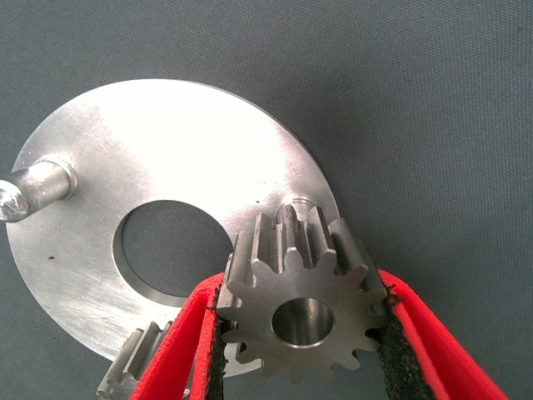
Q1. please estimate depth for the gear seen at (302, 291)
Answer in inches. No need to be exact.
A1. 3 in

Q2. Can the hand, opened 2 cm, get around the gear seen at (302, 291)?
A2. No

